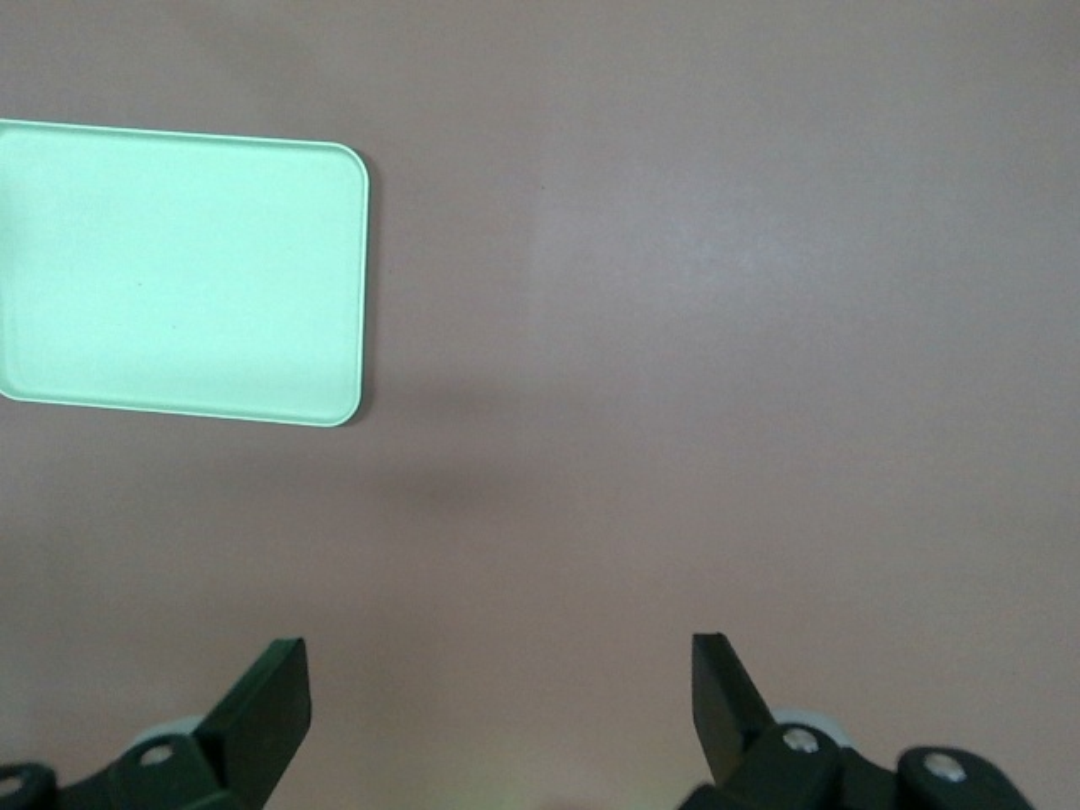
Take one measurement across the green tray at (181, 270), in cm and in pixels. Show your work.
Actual span ≈ 26.8 cm
Edge pixels: (169, 411), (189, 134)
Span in pixels = √((189 - 169)² + (411 - 134)²) = 278 px
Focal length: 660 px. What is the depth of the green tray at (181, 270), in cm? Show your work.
Depth = focal length × actual span / span in pixels = 660 × 26.8 / 278 = 63.6 cm
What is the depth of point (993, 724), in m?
0.664
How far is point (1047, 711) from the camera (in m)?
0.659
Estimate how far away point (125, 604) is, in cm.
69.4
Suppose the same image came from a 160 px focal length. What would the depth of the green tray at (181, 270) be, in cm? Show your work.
Depth = focal length × actual span / span in pixels = 160 × 26.8 / 278 = 15.4 cm
